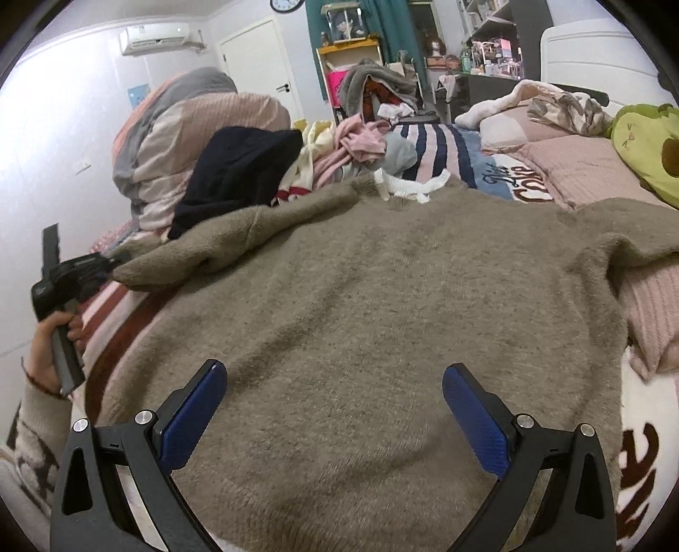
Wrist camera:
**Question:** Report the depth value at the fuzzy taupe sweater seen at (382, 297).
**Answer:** Depth: 9.1 in.

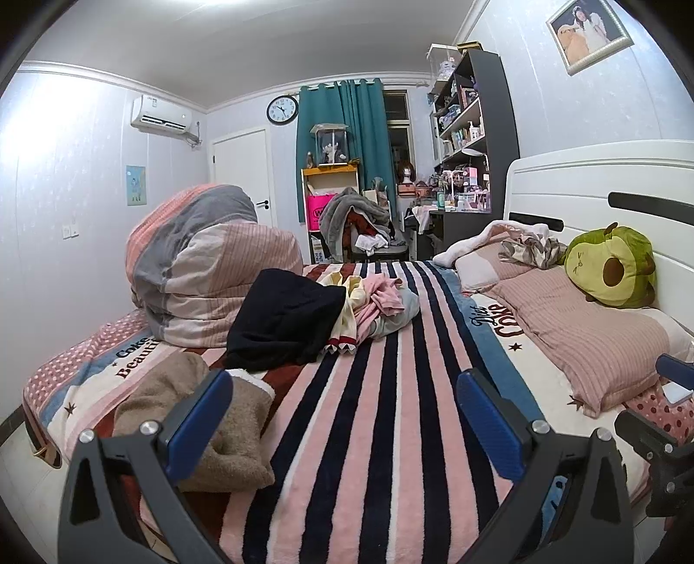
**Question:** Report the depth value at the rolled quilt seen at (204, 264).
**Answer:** Depth: 26.5 in.

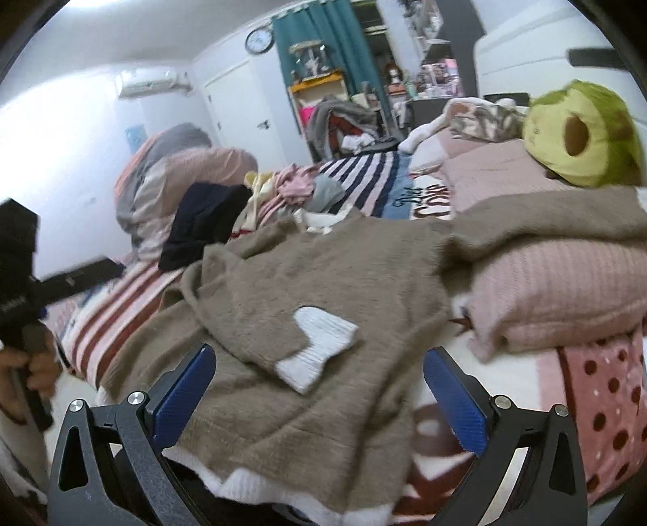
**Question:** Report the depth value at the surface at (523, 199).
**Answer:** Depth: 8.9 in.

